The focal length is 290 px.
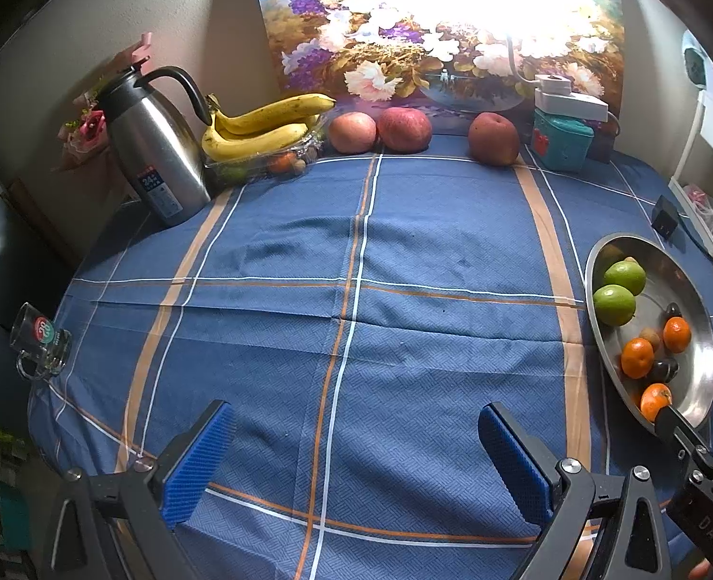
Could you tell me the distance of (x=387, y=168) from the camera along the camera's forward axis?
38.0 cm

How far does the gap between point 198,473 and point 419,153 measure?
17.47 inches

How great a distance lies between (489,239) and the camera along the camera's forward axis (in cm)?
28.3

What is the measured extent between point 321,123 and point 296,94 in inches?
4.08

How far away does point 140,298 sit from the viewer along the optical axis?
33.0 cm

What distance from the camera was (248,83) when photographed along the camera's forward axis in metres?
0.400

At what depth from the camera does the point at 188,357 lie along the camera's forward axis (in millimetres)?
265

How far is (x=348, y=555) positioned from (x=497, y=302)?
24.9 cm

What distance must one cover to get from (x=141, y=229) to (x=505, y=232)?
58.9 cm

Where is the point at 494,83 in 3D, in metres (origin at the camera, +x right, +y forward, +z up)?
(0.215, 0.338, 0.331)

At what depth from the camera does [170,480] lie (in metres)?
0.056

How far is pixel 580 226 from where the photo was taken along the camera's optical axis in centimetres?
27.8

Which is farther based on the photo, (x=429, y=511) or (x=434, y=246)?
(x=434, y=246)

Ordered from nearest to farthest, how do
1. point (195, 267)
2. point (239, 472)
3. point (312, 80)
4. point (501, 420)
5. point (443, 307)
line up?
1. point (501, 420)
2. point (239, 472)
3. point (443, 307)
4. point (195, 267)
5. point (312, 80)

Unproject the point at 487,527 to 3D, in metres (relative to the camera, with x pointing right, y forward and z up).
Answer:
(0.097, 0.143, -0.168)

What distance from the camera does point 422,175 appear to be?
0.361 metres

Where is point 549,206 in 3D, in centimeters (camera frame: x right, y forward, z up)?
(24.2, 30.0, 11.0)

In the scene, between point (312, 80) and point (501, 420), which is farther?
point (312, 80)

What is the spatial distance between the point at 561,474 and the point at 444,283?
222 millimetres

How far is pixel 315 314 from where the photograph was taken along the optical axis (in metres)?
0.269

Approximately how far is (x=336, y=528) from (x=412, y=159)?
1.436ft

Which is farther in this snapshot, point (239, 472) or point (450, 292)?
point (450, 292)

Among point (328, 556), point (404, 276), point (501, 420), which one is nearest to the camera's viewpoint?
point (501, 420)
